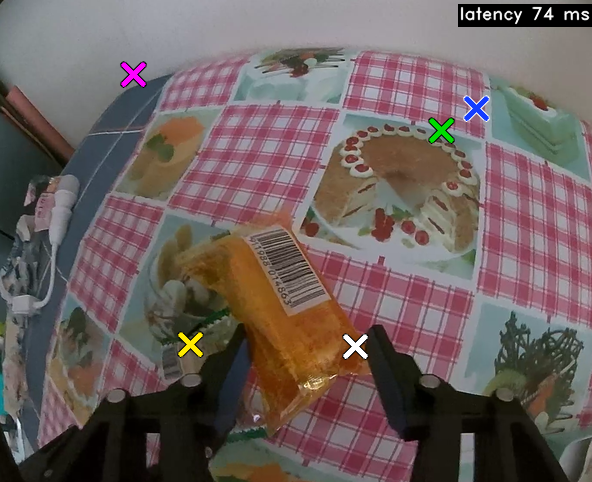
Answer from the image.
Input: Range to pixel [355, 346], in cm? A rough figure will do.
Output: 11
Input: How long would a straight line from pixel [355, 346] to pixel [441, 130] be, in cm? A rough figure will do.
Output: 17
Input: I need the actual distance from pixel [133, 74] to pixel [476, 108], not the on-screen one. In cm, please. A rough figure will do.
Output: 59
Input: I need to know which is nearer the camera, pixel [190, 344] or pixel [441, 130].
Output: pixel [190, 344]
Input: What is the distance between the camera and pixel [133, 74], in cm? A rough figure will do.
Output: 40
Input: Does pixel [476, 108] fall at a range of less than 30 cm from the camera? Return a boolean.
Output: True
